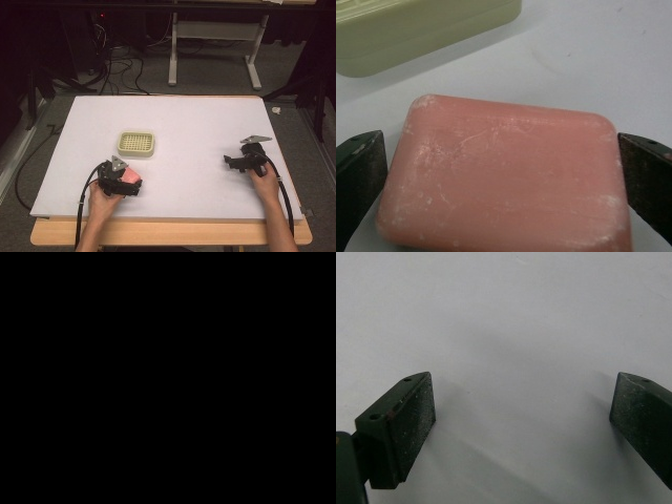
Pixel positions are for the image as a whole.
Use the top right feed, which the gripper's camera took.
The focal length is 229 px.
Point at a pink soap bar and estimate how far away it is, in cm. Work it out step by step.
Pixel: (504, 178)
Endpoints: (390, 167), (626, 194)
Apparent span = √((626 - 390)² + (194 - 167)²) = 238 px
Actual span ≈ 7.0 cm
Depth = focal length · actual span / apparent span = 229 · 7.0 / 238 = 6.7 cm
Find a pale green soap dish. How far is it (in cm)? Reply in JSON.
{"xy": [404, 31], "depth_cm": 11.4}
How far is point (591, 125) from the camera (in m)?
0.077
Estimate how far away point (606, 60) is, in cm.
12.8
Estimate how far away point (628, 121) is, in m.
0.111
